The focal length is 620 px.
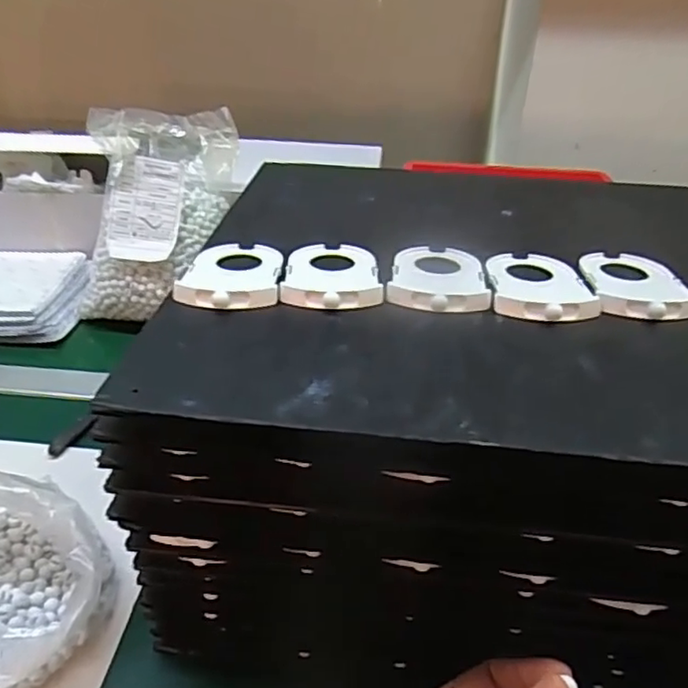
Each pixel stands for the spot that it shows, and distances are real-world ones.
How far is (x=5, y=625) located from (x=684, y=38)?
5.314ft

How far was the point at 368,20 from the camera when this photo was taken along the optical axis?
1.510 m

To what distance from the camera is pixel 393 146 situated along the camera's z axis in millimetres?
1683

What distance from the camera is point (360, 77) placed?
1594mm

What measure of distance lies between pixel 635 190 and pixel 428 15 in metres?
1.152

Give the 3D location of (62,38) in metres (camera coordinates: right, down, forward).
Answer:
(-0.732, -0.793, 1.600)

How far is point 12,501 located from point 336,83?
4.846 feet

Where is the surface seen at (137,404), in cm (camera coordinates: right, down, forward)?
(-9.3, 2.7, 27.8)

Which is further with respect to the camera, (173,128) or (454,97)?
(454,97)

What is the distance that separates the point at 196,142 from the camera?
661 millimetres

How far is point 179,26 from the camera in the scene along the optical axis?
1616 millimetres

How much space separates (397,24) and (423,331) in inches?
55.23

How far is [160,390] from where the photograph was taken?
0.289 m

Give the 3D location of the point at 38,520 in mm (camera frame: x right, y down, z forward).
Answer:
(-193, 112, 389)

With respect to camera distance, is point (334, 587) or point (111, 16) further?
point (111, 16)

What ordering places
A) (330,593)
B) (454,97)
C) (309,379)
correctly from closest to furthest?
(309,379)
(330,593)
(454,97)

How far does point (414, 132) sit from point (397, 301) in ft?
4.613

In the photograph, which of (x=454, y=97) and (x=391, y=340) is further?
(x=454, y=97)

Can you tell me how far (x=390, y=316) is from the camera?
0.347 meters

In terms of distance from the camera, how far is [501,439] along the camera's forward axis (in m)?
0.264

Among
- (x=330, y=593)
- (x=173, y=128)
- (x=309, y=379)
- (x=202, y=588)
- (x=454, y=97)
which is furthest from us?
(x=454, y=97)

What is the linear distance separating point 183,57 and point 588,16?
105.3 centimetres

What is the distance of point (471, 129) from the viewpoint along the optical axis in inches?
62.38
